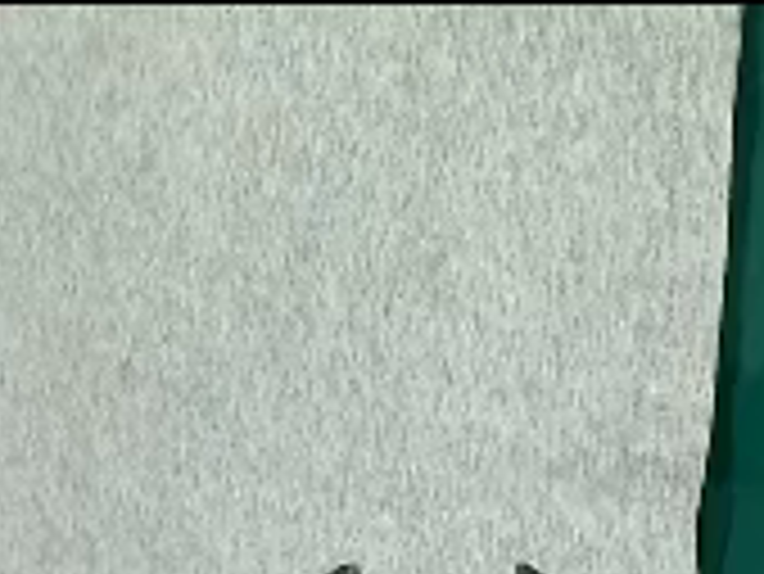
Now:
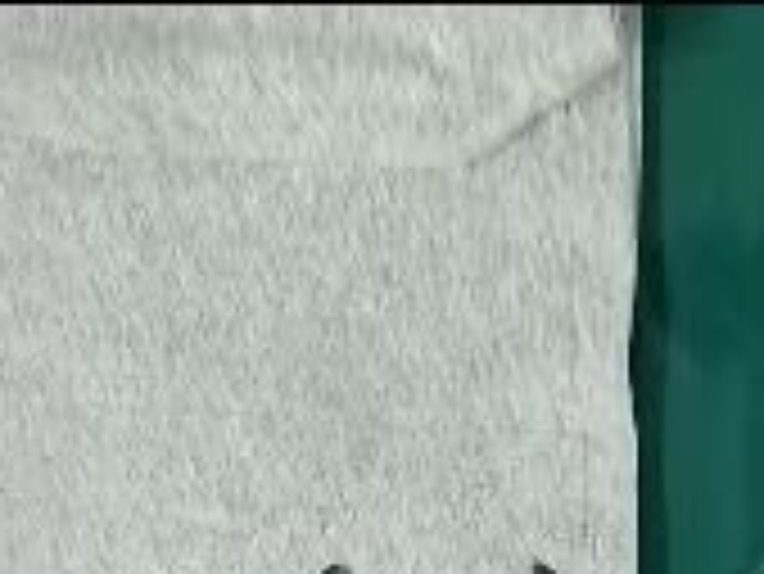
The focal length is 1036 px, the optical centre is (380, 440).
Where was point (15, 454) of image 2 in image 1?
[246, 482]
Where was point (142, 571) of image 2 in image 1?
out of view
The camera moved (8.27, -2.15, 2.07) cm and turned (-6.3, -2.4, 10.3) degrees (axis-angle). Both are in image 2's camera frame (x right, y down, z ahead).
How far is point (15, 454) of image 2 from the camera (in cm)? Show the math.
Same point in image 1: (246, 482)
Lens distortion: small
Without the rotation = (246, 482) rotated by (6.3, 2.4, -10.3) degrees = (289, 388)
Disparity in x = 289 - 15 = 274 px
Pixels from centre = 289 - 380 = -91 px
Depth = (focal length * move right - pixels from centre * move ahead) / disparity = (1036 * 8.27 - (-91) * 2.07) / 274 = (8567.72 - (-188.37)) / 274 = 8756.09 / 274 = 32.0 cm
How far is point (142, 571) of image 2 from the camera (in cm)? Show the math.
Same point in image 1: out of view, so can't triangulate
Estimated depth: about 31.9 cm
